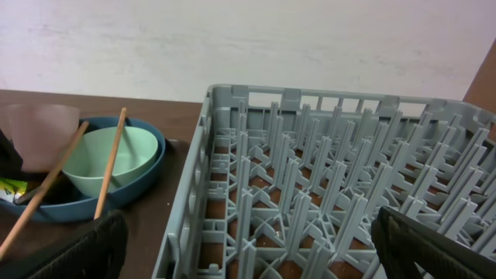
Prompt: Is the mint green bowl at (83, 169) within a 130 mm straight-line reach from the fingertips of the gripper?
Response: No.

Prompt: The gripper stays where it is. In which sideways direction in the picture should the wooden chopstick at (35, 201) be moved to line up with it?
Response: Right.

